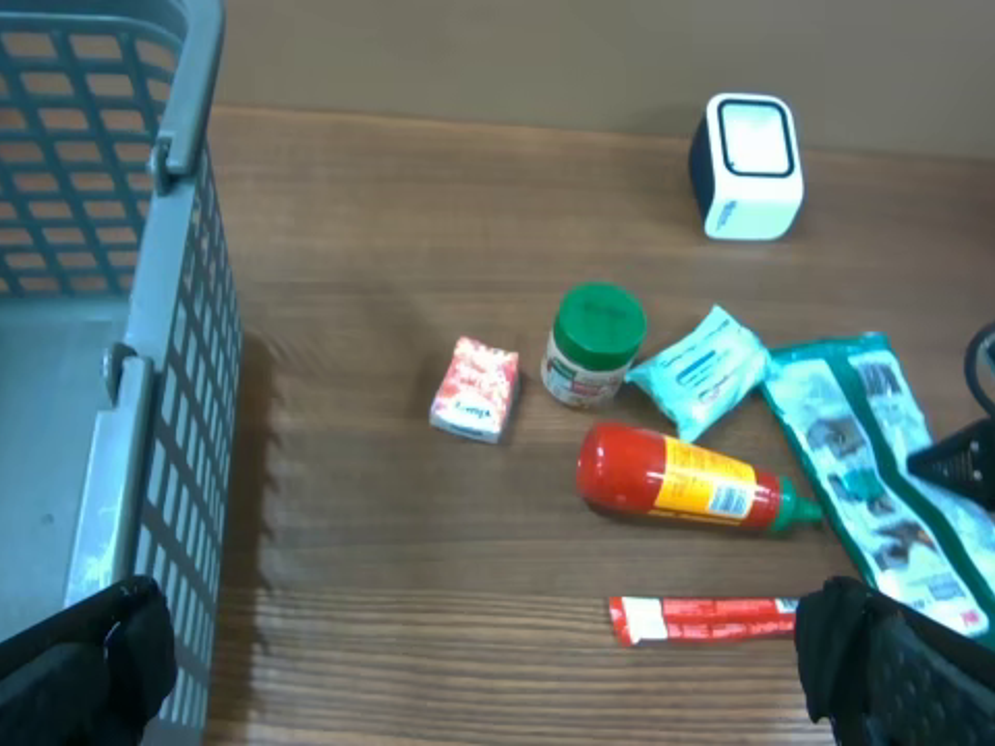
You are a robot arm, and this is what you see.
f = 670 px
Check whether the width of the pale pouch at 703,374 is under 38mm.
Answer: no
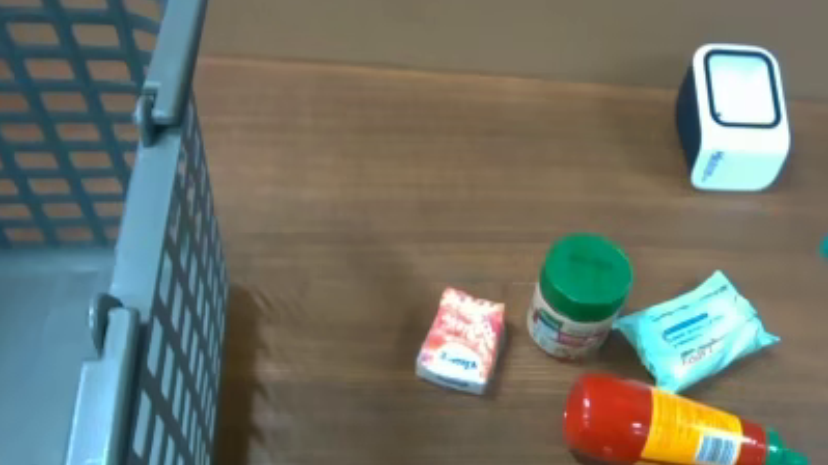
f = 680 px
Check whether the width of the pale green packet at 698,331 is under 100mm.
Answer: yes
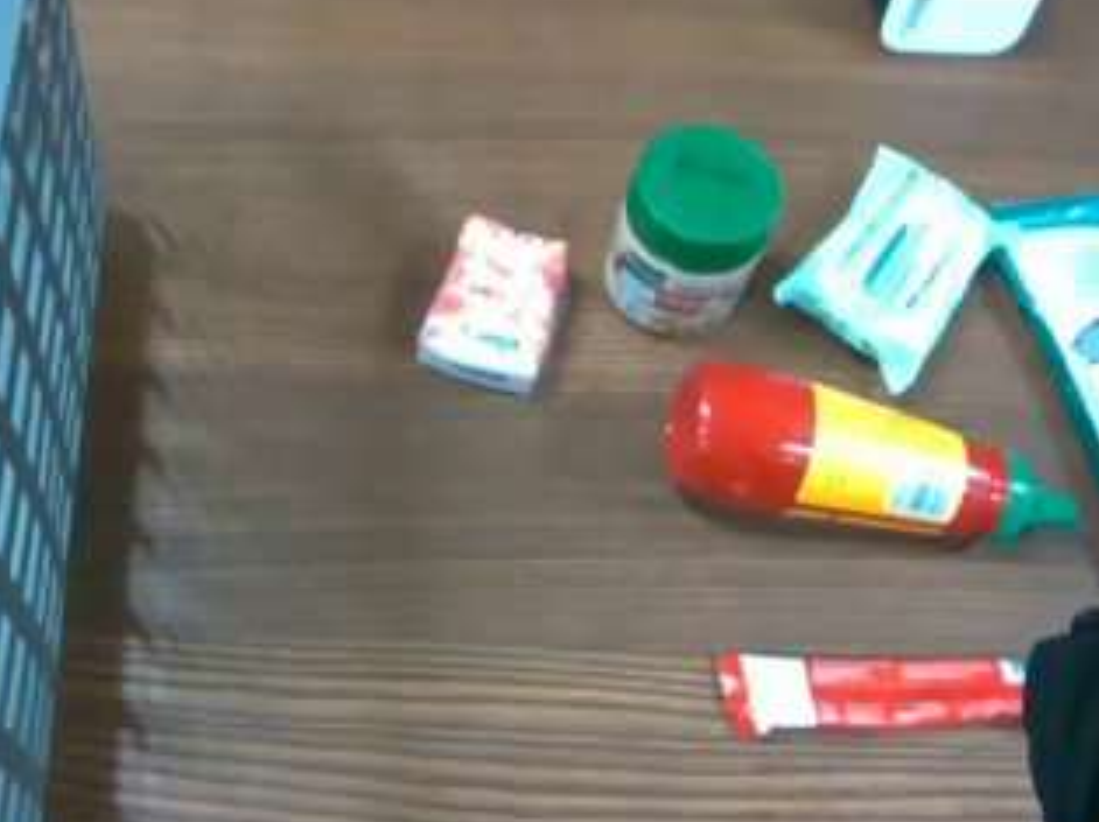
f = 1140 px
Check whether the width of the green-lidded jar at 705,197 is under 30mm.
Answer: no
